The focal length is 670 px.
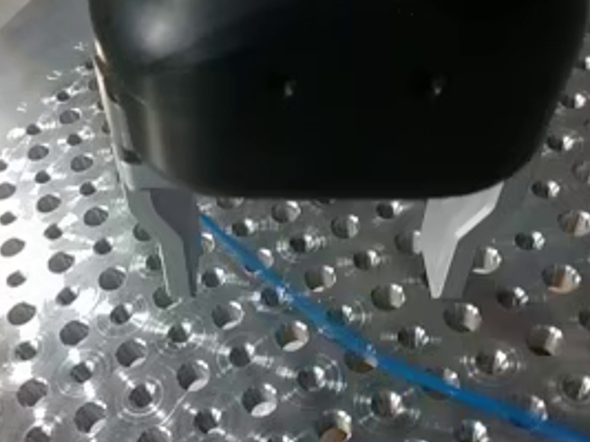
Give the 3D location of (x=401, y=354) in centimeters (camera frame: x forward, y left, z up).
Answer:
(17.2, -2.7, -3.4)

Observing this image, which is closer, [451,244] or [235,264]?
[451,244]

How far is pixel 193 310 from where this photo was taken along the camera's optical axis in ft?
0.623

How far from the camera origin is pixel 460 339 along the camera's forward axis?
0.173 metres

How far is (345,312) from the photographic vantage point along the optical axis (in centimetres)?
18.2

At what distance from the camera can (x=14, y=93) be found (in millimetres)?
271

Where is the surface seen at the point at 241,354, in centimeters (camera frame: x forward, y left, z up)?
(17.8, 1.4, -3.6)

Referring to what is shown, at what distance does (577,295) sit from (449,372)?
4.0 cm

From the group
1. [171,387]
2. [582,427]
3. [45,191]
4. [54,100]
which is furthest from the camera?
[54,100]

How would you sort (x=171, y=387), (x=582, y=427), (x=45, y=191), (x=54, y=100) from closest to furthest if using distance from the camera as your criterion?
(x=582, y=427) → (x=171, y=387) → (x=45, y=191) → (x=54, y=100)

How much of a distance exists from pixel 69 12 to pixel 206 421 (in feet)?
0.706

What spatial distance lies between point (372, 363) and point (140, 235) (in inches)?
3.43

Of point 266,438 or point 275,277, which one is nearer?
point 266,438

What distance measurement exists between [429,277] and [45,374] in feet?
0.358

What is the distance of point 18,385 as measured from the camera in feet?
0.595

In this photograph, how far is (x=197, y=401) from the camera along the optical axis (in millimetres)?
171

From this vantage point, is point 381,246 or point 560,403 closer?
point 560,403

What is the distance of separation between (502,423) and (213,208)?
0.349 ft

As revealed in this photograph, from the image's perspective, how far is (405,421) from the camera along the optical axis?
161 mm

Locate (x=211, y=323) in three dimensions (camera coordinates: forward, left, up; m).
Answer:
(0.186, 0.024, -0.029)

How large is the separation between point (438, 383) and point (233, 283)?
0.064 metres

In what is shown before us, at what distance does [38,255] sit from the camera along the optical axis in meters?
0.212

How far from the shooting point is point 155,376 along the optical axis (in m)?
0.177
